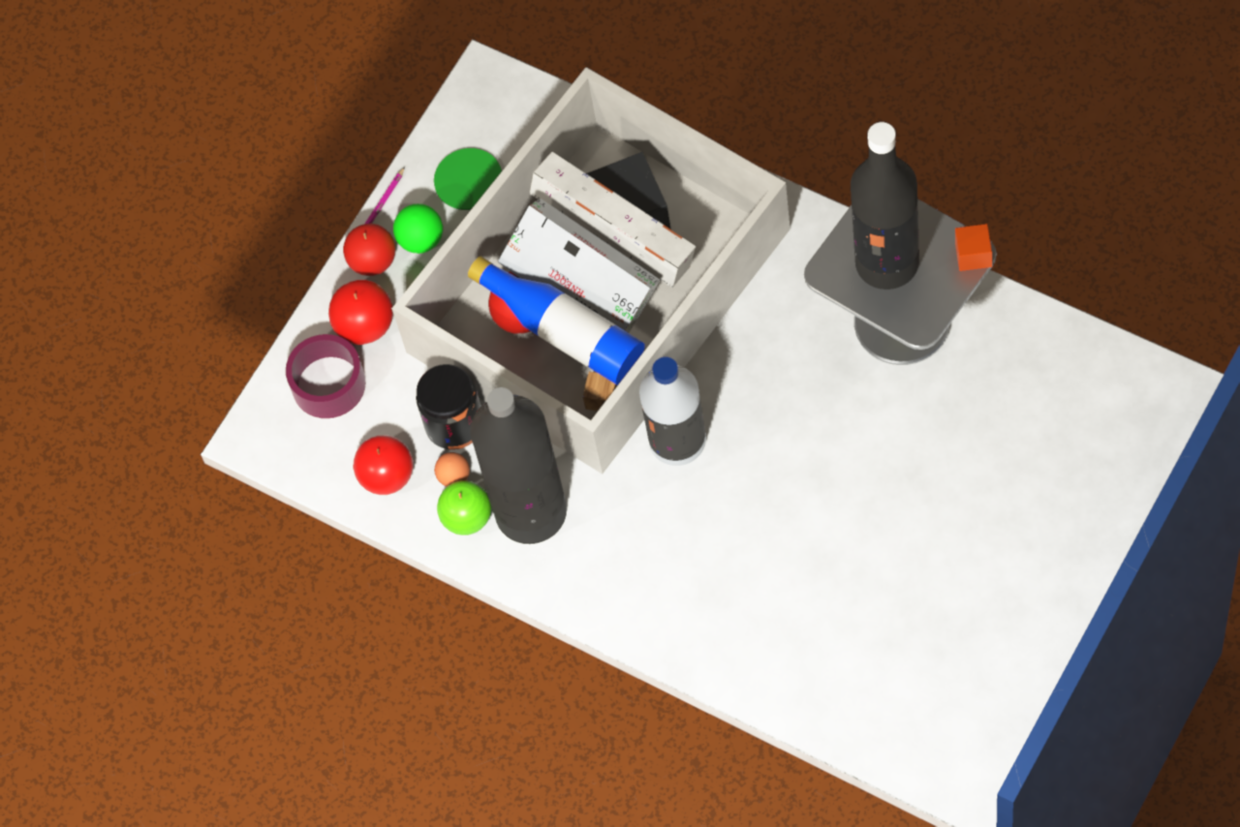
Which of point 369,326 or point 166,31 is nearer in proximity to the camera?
point 369,326

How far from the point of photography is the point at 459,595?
5.224 m

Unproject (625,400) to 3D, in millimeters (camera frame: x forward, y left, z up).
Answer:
(4249, -6, 16)

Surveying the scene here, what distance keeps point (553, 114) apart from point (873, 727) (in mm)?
861

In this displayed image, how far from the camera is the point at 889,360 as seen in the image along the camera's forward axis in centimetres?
434.2

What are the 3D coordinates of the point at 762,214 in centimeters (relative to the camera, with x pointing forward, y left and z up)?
(432.2, -17.3, 24.1)

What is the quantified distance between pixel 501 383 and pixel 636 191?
1.016 feet

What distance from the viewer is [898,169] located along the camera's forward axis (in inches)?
158.28

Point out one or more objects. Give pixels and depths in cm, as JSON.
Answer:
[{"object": "box", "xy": [577, 265], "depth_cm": 430.9}]

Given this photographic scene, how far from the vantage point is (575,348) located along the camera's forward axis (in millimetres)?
4269

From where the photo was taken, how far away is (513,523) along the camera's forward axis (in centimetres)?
423.6

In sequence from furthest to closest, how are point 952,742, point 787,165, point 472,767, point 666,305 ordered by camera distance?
point 787,165 > point 472,767 > point 666,305 > point 952,742

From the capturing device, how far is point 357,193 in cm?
552.9

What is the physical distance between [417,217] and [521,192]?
0.133 m

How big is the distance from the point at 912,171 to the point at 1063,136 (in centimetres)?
145.4

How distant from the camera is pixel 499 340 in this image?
14.455 ft

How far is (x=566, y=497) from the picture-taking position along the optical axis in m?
4.310

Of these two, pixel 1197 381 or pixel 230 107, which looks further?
pixel 230 107
